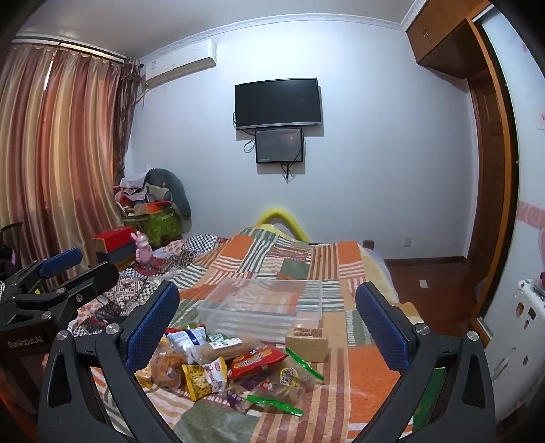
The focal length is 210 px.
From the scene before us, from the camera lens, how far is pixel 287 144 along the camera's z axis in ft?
5.25

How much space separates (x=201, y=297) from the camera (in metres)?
0.57

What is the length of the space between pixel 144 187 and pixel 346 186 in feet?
6.10

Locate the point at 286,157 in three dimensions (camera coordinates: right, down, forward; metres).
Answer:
(0.164, -0.549, 1.631)

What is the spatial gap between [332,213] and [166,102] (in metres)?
2.01

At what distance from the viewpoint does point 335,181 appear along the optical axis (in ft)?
5.49

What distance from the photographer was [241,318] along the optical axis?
46.6 centimetres

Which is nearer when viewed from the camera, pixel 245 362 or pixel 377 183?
pixel 245 362

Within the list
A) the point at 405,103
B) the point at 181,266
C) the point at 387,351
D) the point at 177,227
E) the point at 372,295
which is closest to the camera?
the point at 387,351

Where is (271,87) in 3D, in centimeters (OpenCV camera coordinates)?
(4.5, -116.3, 148.7)

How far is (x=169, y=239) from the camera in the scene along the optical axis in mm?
1457

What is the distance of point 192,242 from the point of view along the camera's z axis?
132.4 cm

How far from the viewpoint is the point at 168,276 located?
97.9cm

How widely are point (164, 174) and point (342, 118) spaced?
169.4 cm

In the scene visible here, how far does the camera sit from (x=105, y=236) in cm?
99.6

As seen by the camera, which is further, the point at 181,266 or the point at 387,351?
the point at 181,266

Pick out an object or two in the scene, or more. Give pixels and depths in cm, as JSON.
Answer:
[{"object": "tan block snack", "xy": [306, 344], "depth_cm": 31.7}]

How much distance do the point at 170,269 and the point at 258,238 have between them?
519mm
